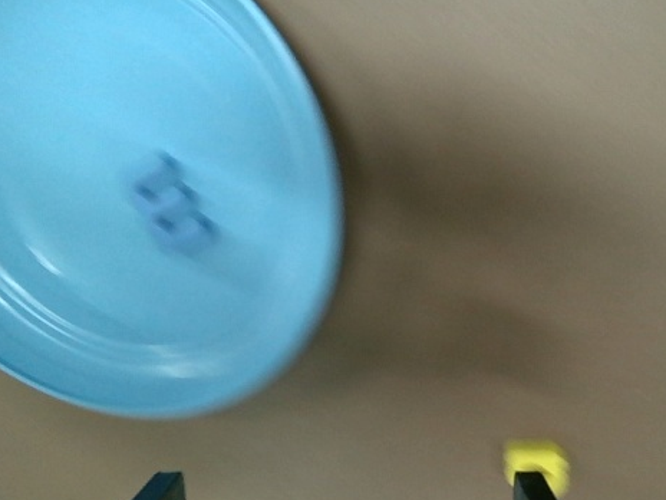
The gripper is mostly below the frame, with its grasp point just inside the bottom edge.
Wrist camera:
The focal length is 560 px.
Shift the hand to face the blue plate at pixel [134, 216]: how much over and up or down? 0.095m to the left and 0.080m up, roughly.
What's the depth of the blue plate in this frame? 0.232m or so.
